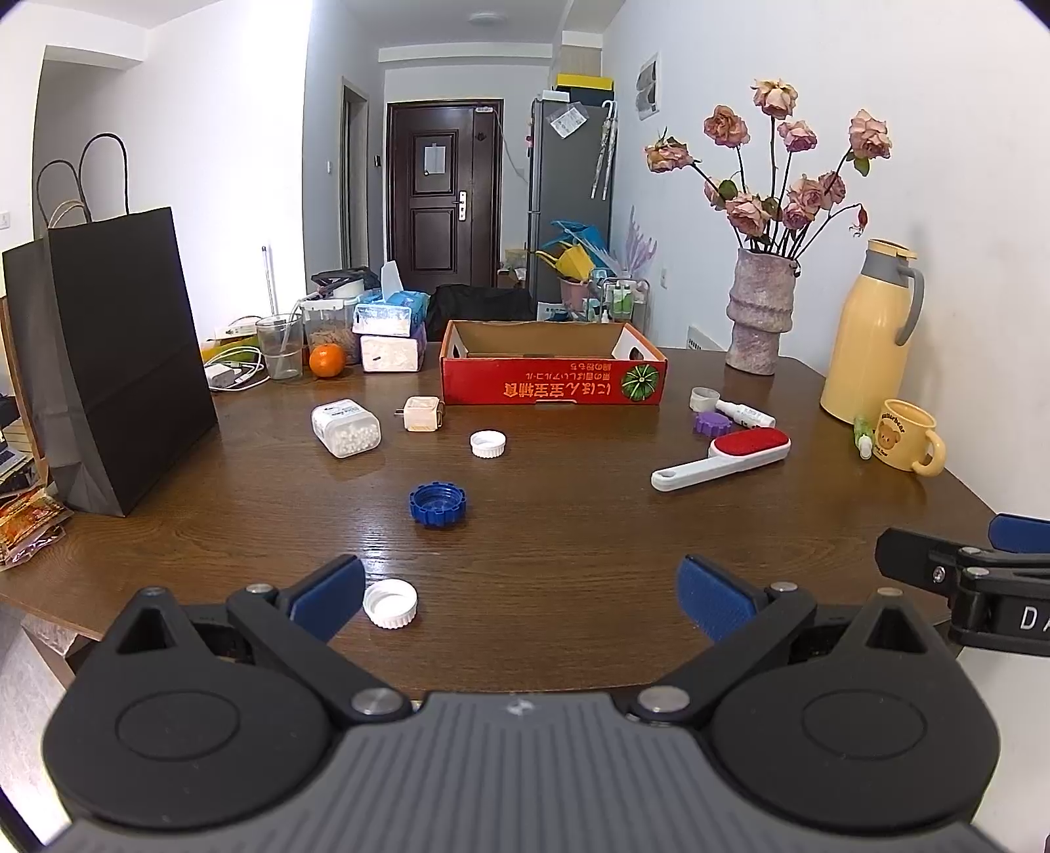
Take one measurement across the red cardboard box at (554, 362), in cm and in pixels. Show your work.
Actual size ~ 32.6 cm
Endpoints: (441, 362), (667, 363)
Size in the image = sqrt((667 - 441)**2 + (363 - 362)**2) = 226 px
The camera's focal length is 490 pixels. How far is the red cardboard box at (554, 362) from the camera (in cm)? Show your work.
Depth = focal length * actual size / size in the image = 490 * 32.6 / 226 = 70.7 cm
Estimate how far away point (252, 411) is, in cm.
67.4
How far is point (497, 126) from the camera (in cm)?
421.9
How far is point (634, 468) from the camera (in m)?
0.559
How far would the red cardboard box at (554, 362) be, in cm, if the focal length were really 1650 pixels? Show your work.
Depth = focal length * actual size / size in the image = 1650 * 32.6 / 226 = 238.0 cm
